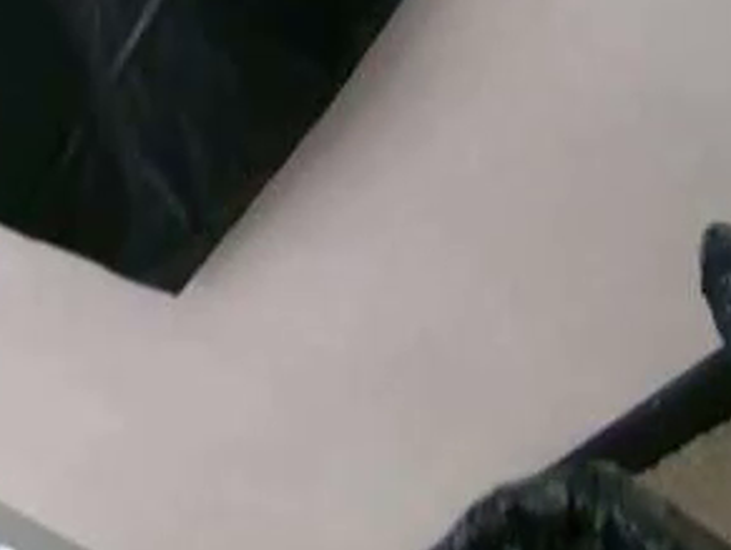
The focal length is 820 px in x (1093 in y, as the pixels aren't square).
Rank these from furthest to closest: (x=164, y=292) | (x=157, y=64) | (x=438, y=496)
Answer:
(x=438, y=496)
(x=164, y=292)
(x=157, y=64)

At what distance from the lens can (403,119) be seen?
549 mm

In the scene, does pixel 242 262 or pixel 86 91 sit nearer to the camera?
pixel 86 91

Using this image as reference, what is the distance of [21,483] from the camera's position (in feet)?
2.756

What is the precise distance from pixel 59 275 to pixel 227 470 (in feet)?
0.795

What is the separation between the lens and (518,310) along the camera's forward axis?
2.155ft

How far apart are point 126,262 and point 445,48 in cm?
26.3

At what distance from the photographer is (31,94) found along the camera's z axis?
49.3 cm

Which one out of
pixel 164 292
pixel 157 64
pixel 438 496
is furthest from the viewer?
pixel 438 496

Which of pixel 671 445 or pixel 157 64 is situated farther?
pixel 671 445

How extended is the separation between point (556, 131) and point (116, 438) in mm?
473

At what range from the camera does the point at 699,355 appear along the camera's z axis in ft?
2.238

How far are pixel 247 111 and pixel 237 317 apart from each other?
0.193 meters

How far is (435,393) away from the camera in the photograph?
0.719 meters

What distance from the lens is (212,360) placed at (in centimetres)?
70.5

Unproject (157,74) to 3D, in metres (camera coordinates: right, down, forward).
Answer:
(-0.131, -0.094, 0.492)

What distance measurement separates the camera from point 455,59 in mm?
520

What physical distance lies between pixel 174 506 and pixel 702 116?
0.570 metres

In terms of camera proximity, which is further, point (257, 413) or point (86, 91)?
point (257, 413)

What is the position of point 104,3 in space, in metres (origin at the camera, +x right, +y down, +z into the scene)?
(-0.155, -0.121, 0.459)

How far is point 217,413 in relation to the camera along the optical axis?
2.454 ft

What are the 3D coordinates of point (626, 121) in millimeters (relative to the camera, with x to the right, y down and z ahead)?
(163, -75, 550)

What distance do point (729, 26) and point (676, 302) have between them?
0.615ft
